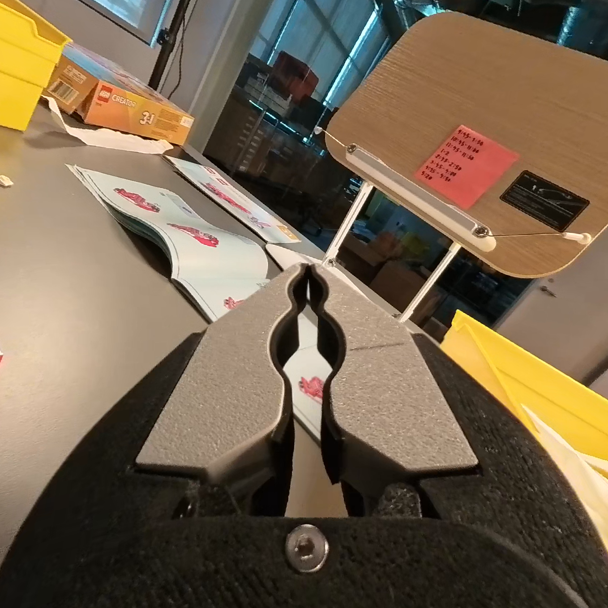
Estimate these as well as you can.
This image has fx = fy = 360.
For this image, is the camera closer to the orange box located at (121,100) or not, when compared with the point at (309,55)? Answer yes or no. yes
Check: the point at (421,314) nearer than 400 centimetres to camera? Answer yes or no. yes
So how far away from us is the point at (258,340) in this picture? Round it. 9 centimetres
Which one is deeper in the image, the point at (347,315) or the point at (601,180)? the point at (601,180)
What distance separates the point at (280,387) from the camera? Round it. 8 centimetres
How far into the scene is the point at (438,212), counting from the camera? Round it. 38 centimetres
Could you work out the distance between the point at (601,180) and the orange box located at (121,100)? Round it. 60 centimetres
